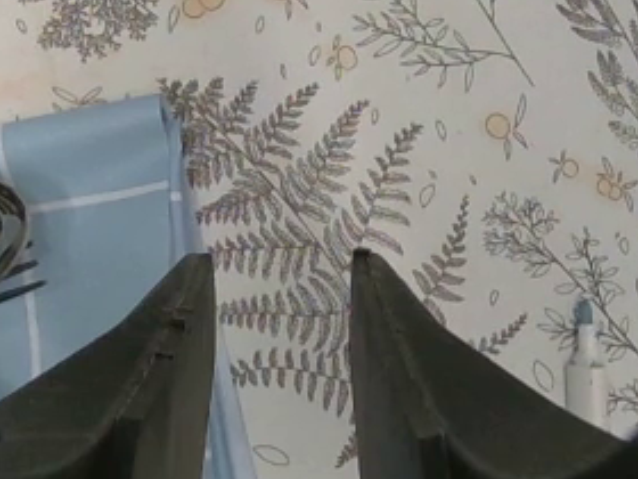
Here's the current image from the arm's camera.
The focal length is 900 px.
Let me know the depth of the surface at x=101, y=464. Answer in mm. 69 mm
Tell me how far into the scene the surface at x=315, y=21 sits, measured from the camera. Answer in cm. 30.3 cm
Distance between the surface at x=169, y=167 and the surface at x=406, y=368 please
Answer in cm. 20.5 cm
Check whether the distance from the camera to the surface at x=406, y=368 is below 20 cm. yes
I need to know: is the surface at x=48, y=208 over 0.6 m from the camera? no
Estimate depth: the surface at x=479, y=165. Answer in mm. 301 mm
